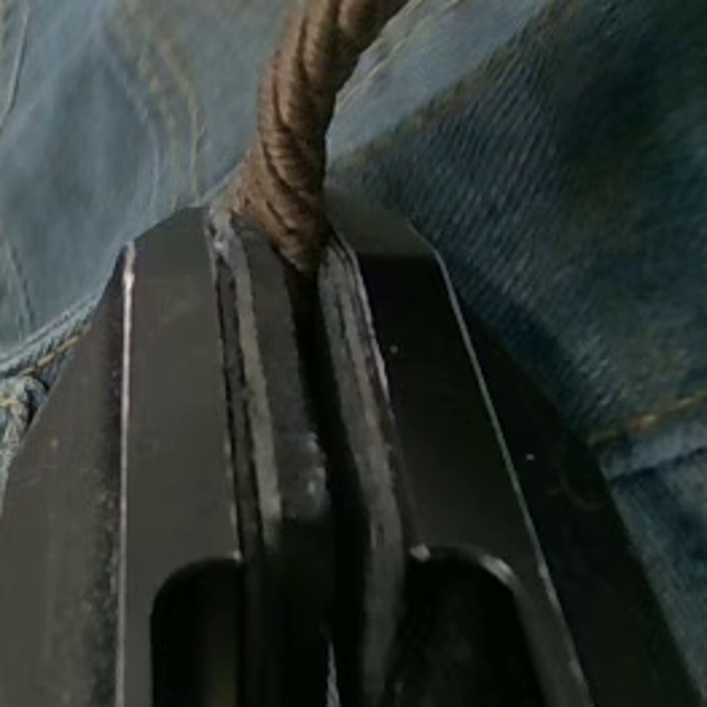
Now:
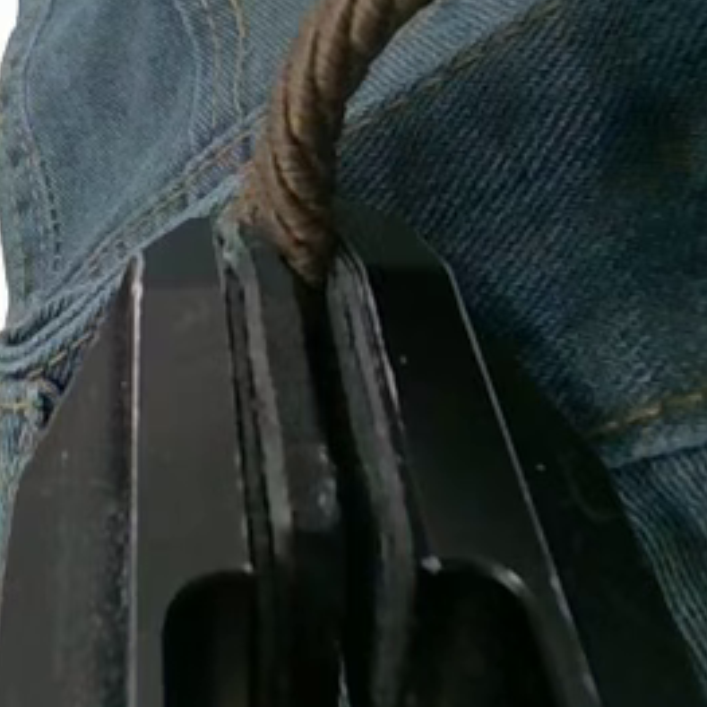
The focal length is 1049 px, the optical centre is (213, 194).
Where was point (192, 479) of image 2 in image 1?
on the gripper
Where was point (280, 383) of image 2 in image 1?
on the gripper
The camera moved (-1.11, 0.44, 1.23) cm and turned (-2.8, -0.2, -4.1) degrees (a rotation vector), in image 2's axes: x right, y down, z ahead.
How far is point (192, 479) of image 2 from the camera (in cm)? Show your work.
In image 1: it moves with the camera, so can't triangulate
Depth by eye ≈ 6.0 cm
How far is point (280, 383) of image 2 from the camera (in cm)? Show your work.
In image 1: it moves with the camera, so can't triangulate
Depth by eye ≈ 6.8 cm
